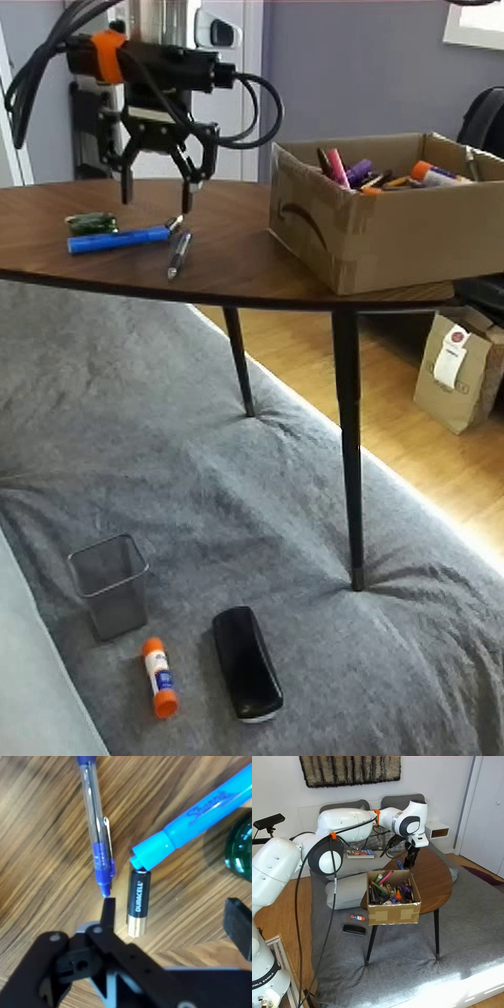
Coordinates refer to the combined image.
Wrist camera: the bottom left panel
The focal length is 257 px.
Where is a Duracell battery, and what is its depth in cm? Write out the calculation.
Pixel: (138, 899)
Opposite edges: (128, 901), (148, 903)
Span in pixels = √((148 − 128)² + (903 − 901)²) = 20 px
Actual span ≈ 1.5 cm
Distance from the camera = focal length × actual span / span in pixels = 257 × 1.5 / 20 = 19.3 cm
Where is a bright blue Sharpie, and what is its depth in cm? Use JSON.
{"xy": [210, 814], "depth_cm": 16.0}
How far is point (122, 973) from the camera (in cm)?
8.9
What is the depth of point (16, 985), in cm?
8.5
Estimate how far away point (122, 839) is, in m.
0.18
